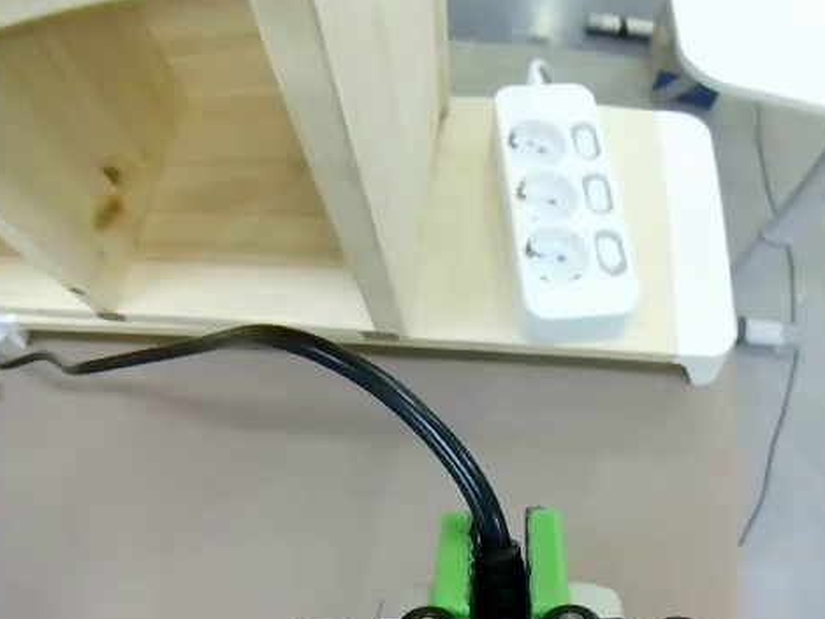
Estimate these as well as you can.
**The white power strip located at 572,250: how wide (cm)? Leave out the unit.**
7.1

